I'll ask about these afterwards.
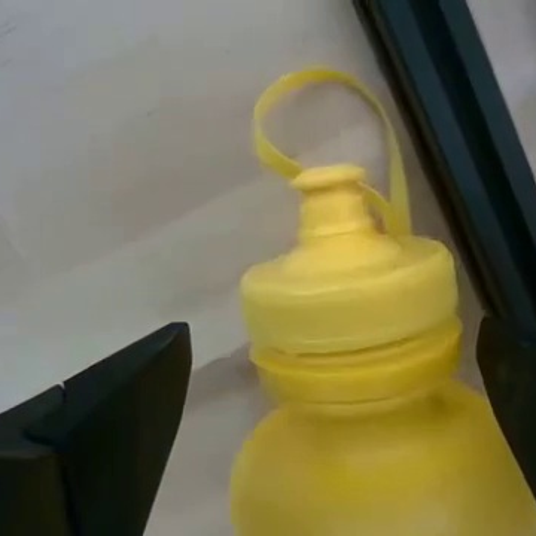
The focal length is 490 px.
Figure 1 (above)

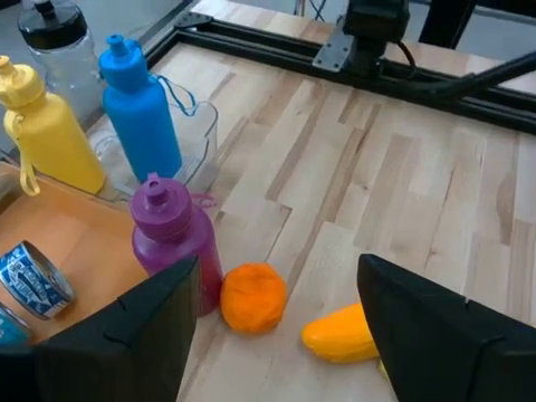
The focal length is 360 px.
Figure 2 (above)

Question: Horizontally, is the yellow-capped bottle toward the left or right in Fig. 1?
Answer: Right.

